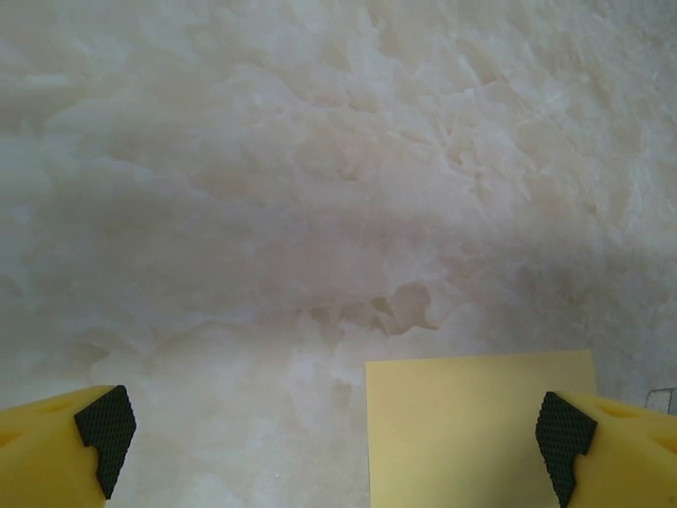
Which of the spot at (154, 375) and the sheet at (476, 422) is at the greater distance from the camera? Farther: the sheet at (476, 422)
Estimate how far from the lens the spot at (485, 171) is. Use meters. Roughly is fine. I'd say 0.28 m.
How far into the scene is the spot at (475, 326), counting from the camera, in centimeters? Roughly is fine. About 25 cm.
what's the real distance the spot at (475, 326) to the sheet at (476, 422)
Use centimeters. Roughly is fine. 5 cm or so.
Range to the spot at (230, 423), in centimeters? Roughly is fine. The depth is 17 cm.
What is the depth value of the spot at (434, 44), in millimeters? I'd say 282 mm.
